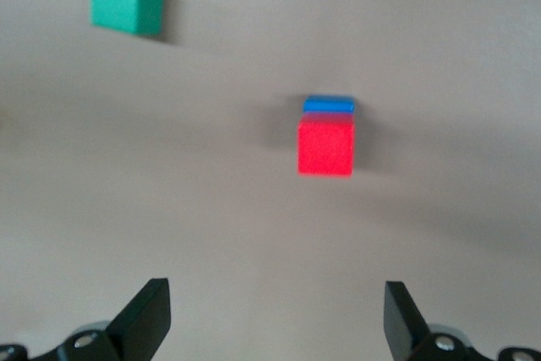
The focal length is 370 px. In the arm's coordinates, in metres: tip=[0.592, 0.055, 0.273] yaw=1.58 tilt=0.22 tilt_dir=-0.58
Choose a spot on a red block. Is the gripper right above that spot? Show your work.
Red block: at (326, 146)
Spot straight below the gripper: (314, 166)
Gap right in the image ≈ 0.011 m
Gap up in the image ≈ 0.019 m
Image right, in the arm's axes = (cos(yaw), sin(yaw)) = (cos(1.58), sin(1.58)) = (-0.009, 1.000)
Image up, in the arm's axes = (-sin(yaw), cos(yaw)) = (-1.000, -0.009)
Move = gap right * image right + gap up * image up = 0.011 * (-0.009, 1.000) + 0.019 * (-1.000, -0.009) = (-0.019, 0.011) m
New position = tip + move = (0.592, 0.055) + (-0.019, 0.011) = (0.573, 0.066) m
Length of the move = sqrt((-0.019)^2 + 0.011^2) = 0.022 m
Lined up (within 0.02 m)? 0.022 >= 0.02, so no
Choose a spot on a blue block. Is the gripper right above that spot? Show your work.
Blue block: at (328, 103)
Spot straight below the gripper: (314, 166)
Gap right in the image ≈ 0.009 m
Gap up in the image ≈ 0.048 m
Image right, in the arm's axes = (cos(yaw), sin(yaw)) = (cos(1.58), sin(1.58)) = (-0.009, 1.000)
Image up, in the arm's axes = (-sin(yaw), cos(yaw)) = (-1.000, -0.009)
Move = gap right * image right + gap up * image up = 0.009 * (-0.009, 1.000) + 0.048 * (-1.000, -0.009) = (-0.048, 0.009) m
New position = tip + move = (0.592, 0.055) + (-0.048, 0.009) = (0.544, 0.064) m
Length of the move = sqrt((-0.048)^2 + 0.009^2) = 0.049 m
Lined up (within 0.02 m)? 0.049 >= 0.02, so no
